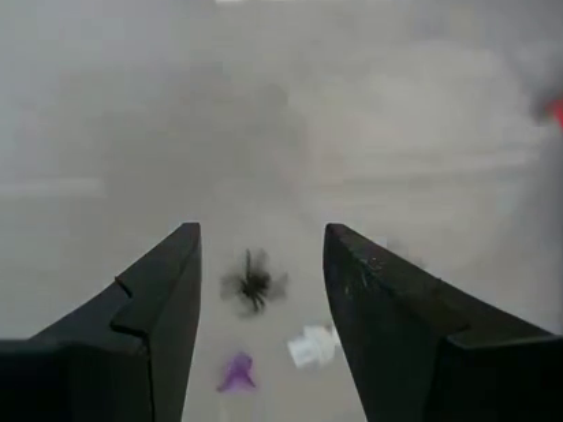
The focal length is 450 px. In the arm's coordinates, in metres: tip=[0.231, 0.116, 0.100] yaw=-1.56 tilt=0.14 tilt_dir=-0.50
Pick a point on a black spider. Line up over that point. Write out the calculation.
Black spider: pixel (254, 282)
Spot straight below the gripper: (235, 161)
Error right in the picture ≈ 0.009 m
Error up in the picture ≈ -0.063 m
Picture right, in the arm's axes = (cos(yaw), sin(yaw)) = (cos(-1.56), sin(-1.56)) = (0.011, -1.000)
Picture up, in the arm's axes = (-sin(yaw), cos(yaw)) = (1.000, 0.011)
Move = error right × picture right + error up × picture up = 0.009 × (0.011, -1.000) + (-0.063) × (1.000, 0.011) = (-0.063, -0.010) m
New position = tip + move = (0.231, 0.116) + (-0.063, -0.010) = (0.168, 0.106) m
Distance to move = √((-0.063)² + (-0.010)²) = 0.064 m
Lined up before moving (within 0.02 m)? 0.064 ≥ 0.02, so no
